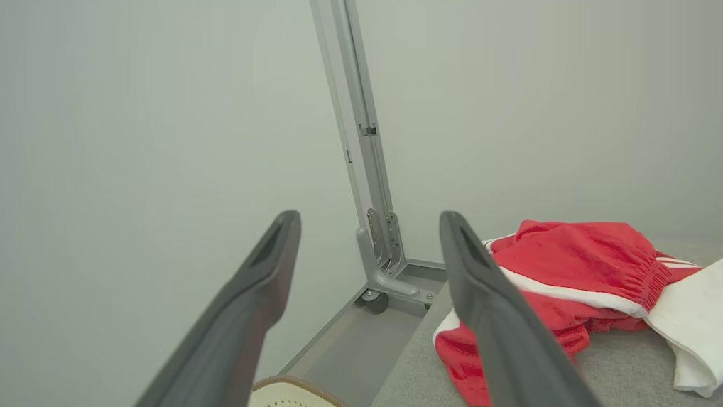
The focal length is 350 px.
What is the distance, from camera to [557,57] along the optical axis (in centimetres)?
59.4

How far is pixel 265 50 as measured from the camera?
0.59 metres

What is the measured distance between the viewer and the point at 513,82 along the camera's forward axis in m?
0.64

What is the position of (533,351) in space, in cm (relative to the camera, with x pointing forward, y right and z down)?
(6.6, 3.3, 2.8)

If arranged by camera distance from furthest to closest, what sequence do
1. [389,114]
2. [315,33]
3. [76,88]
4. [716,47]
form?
1. [389,114]
2. [315,33]
3. [716,47]
4. [76,88]

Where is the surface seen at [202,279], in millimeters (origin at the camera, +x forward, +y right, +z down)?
(528, -243, 117)

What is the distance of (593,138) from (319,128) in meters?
0.51

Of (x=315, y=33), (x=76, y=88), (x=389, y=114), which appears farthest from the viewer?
(x=389, y=114)

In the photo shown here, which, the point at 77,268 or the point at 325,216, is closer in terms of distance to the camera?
the point at 77,268

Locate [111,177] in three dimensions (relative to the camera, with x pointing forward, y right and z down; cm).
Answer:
(41.8, -30.9, -3.2)

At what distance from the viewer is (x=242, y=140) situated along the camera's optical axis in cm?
56.6

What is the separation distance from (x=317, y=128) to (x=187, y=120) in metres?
0.27

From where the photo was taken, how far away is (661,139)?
0.56 metres

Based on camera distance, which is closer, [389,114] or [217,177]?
[217,177]

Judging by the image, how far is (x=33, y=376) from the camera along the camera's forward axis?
1.203 feet

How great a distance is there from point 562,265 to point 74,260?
0.53 m

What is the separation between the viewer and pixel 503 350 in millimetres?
69

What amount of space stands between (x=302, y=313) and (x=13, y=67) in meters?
0.57

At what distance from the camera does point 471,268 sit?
0.09 m

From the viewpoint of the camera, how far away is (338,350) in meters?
0.81

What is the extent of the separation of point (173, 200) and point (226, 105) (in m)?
0.17

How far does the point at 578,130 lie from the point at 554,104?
6.4cm

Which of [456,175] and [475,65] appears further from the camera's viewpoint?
[456,175]
